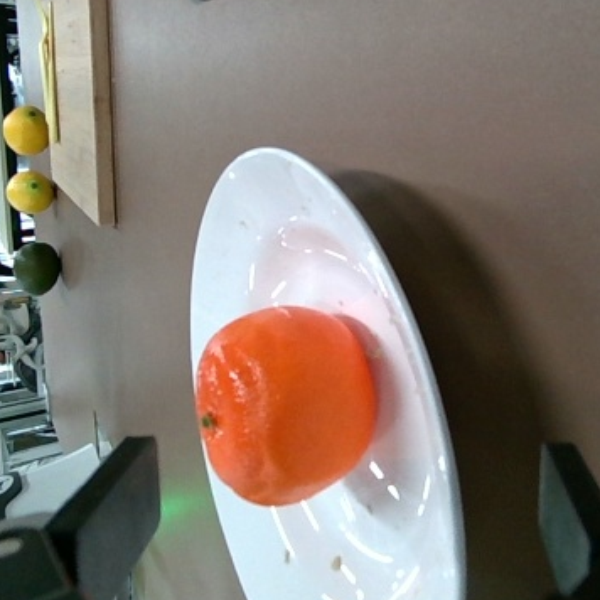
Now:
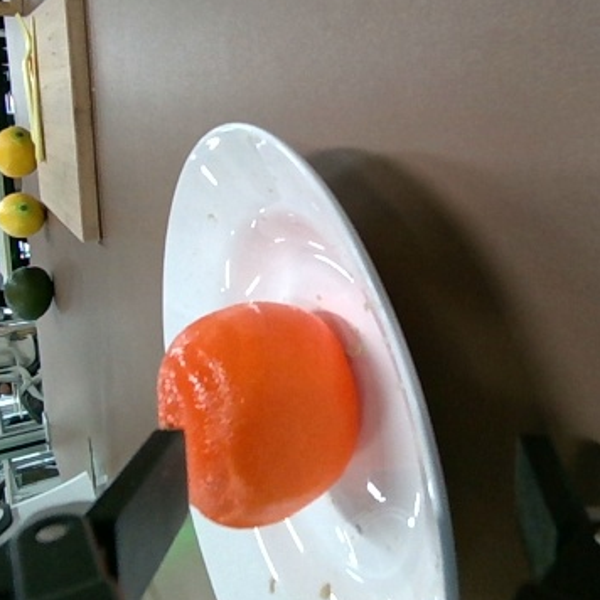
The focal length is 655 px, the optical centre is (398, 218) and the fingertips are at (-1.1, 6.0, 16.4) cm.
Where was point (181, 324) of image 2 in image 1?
[212, 321]
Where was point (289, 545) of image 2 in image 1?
[303, 521]
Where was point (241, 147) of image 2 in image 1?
[276, 169]
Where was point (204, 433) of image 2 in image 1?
[243, 424]
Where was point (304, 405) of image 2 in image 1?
[330, 401]
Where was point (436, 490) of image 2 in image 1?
[448, 479]
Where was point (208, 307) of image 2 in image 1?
[237, 307]
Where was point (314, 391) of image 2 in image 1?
[338, 389]
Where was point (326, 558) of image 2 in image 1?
[337, 534]
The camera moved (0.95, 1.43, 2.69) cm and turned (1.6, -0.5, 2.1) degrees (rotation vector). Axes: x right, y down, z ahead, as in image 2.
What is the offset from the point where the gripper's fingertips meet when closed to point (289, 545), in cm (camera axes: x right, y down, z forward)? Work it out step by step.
Match in image 1: (303, 521)
Lens distortion: small
With the camera's turn undone = (303, 521) rotated by (-1.6, 0.5, -2.1) degrees = (319, 546)
Shift in x = 319 - 289 = 30 px
Pixels from centre = 319 - 398 = -79 px
Depth = (focal length * move right - pixels from centre * move ahead) / shift = (655 * 0.95 - (-79) * 2.69) / 30 = (622.25 - (-212.51)) / 30 = 834.76 / 30 = 27.8 cm
Right of the camera = (x - centre x) * depth / focal length = (289 - 398) * 27.8 / 655 = -4.6 cm
Down from the camera = (y - centre y) * depth / focal length = (545 - 218) * 27.8 / 655 = 13.9 cm
From the fingertips = (right, down, depth) - fingertips = (-4.6, 13.9, 27.8) - (-1.1, 6.0, 16.4) = (-3.5, 7.9, 11.4) cm
If I closed now, would that point be between the fingertips? no
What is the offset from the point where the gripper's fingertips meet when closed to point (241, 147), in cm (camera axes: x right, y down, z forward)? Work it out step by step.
Match in image 1: (276, 169)
Lens distortion: small
With the camera's turn undone = (276, 169) rotated by (-1.6, 0.5, -2.1) degrees = (281, 192)
Shift in y = 192 - 147 = 45 px
Pixels from centre = 192 - 218 = -26 px
Depth = (focal length * move down - pixels from centre * move ahead) / shift = (655 * 1.43 - (-26) * 2.69) / 45 = (936.65 - (-69.94)) / 45 = 1006.59 / 45 = 22.4 cm
Right of the camera = (x - centre x) * depth / focal length = (241 - 398) * 22.4 / 655 = -5.4 cm
Down from the camera = (y - centre y) * depth / focal length = (147 - 218) * 22.4 / 655 = -2.4 cm
From the fingertips = (right, down, depth) - fingertips = (-5.4, -2.4, 22.4) - (-1.1, 6.0, 16.4) = (-4.3, -8.4, 6.0) cm
If I closed now, would that point be between the fingertips? no
